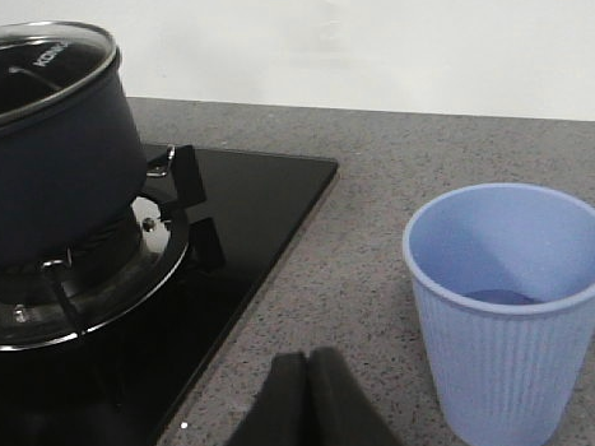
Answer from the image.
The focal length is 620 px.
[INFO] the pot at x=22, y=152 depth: 31.6 cm.
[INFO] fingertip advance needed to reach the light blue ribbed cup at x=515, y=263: 17.3 cm.
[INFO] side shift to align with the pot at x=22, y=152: 14.4 cm to the left.
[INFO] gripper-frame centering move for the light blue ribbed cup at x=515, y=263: 9.8 cm to the right and 4.9 cm down.
